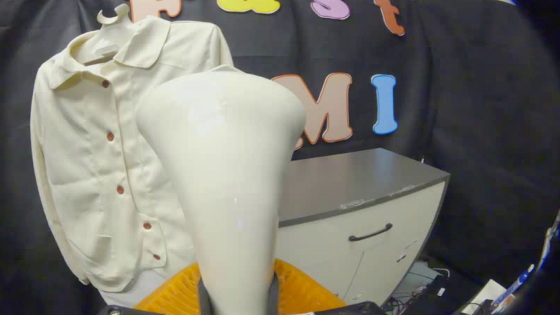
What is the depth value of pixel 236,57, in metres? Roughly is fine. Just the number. 0.67
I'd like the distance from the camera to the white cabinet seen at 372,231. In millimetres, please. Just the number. 405
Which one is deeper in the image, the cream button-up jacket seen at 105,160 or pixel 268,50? pixel 268,50
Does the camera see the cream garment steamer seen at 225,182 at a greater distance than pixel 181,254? No
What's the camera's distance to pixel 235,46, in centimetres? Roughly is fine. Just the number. 66
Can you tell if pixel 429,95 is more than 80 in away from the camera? No
